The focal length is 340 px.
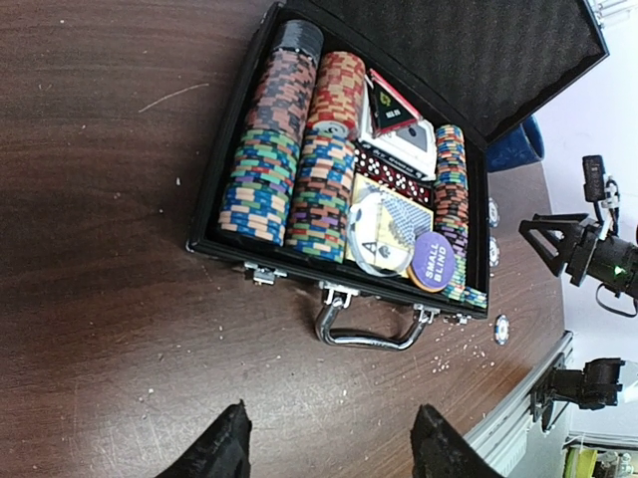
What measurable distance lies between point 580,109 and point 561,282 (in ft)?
1.319

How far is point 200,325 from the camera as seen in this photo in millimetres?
188

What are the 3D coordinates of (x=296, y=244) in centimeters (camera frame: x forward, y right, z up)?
(19.4, -1.8, 0.3)

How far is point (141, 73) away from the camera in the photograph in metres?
0.179

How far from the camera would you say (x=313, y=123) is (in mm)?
219

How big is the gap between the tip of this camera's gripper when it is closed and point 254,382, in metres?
0.124

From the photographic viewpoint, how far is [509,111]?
335mm

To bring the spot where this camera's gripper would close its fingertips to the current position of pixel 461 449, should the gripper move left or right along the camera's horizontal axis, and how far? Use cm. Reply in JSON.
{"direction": "right", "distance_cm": 3.0}

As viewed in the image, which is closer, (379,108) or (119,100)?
(119,100)

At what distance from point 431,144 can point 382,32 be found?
0.378 ft

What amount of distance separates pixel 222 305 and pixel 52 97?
174 mm

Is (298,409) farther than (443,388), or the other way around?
(443,388)

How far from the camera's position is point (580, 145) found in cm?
58.8

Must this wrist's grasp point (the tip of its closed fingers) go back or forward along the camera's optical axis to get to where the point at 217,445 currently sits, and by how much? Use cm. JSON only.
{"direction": "back", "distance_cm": 2.6}

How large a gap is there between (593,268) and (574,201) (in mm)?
423

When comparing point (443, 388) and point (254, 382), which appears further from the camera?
point (443, 388)

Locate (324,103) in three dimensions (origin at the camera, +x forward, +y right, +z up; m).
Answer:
(0.220, -0.002, 0.102)

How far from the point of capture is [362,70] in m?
0.239

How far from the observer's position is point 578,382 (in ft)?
1.477

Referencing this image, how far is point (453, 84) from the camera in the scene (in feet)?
1.003

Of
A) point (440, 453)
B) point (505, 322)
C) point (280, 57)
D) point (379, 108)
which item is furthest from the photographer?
point (505, 322)

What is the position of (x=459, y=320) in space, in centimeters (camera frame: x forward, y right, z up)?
(31.9, 13.3, -7.3)

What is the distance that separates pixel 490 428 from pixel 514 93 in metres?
0.425

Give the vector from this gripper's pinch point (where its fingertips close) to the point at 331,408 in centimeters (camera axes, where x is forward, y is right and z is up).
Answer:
(14.0, 0.1, -6.8)

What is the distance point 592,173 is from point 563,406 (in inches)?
21.52

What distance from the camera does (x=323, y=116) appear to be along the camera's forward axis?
0.218m

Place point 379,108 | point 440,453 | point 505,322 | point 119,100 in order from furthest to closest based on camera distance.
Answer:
point 505,322, point 379,108, point 119,100, point 440,453
